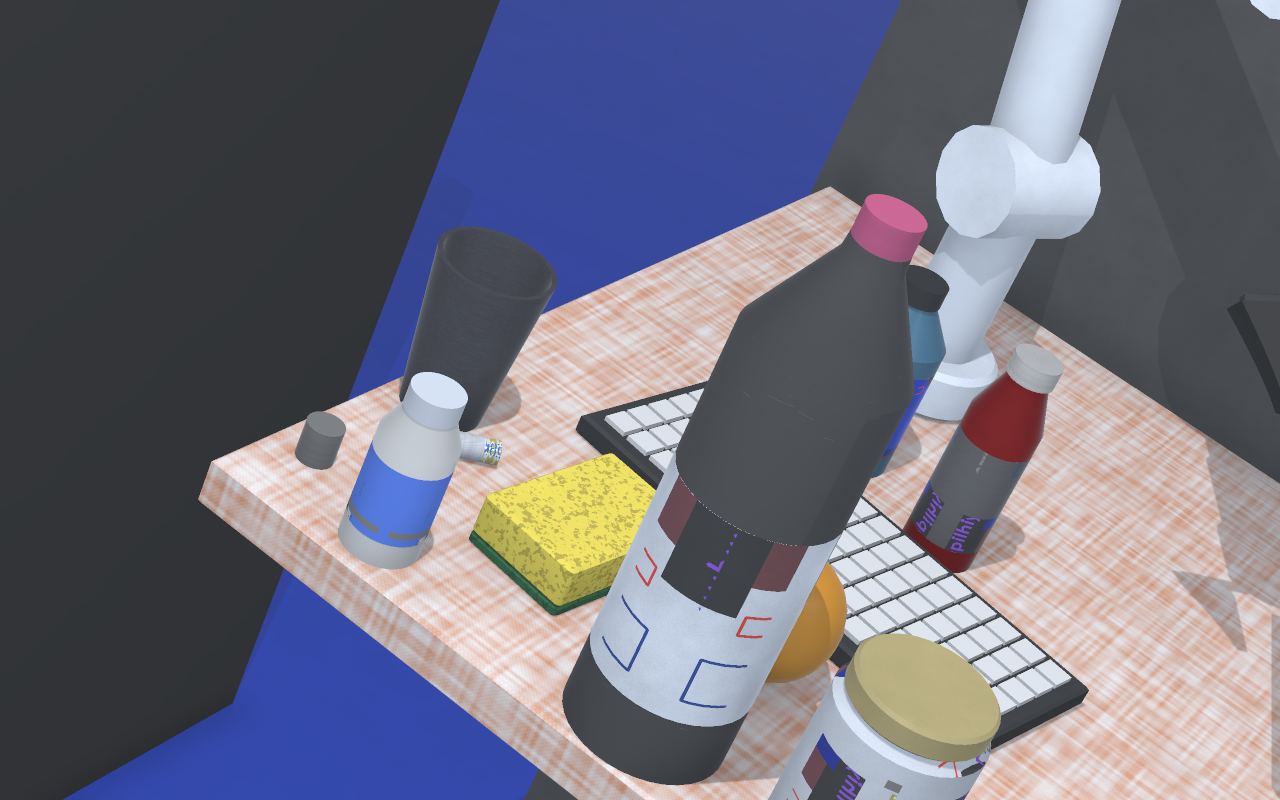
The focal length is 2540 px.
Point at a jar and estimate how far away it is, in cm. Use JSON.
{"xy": [895, 727], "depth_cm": 116.5}
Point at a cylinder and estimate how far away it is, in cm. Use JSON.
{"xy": [320, 440], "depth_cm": 134.1}
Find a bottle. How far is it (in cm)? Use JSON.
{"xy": [751, 507], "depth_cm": 115.6}
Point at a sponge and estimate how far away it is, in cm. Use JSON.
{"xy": [565, 530], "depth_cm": 133.2}
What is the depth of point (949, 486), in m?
1.48
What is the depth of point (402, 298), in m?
3.11
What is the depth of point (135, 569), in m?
2.07
